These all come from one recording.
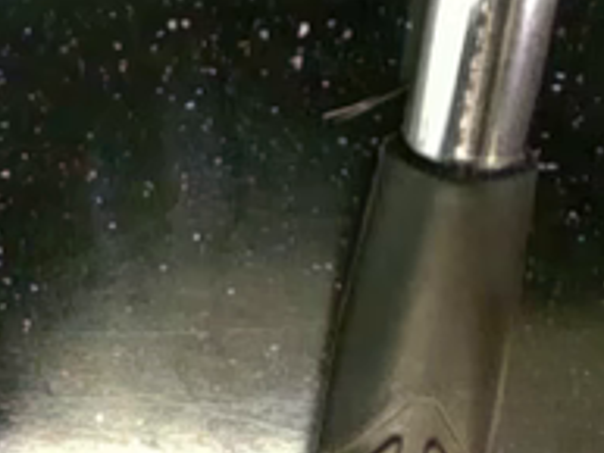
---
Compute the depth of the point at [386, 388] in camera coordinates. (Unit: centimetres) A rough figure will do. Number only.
9

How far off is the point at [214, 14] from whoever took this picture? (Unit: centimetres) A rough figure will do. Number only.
9

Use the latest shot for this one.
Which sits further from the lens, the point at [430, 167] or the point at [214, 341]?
point at [214, 341]

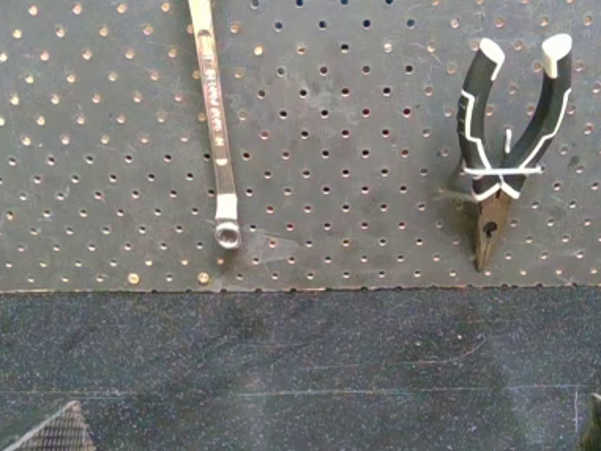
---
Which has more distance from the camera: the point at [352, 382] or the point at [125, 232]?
point at [125, 232]

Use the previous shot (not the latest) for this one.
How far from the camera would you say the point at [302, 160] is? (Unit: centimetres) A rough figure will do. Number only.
9

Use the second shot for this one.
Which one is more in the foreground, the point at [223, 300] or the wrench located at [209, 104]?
wrench located at [209, 104]

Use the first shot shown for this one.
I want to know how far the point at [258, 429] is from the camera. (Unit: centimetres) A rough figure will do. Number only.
10

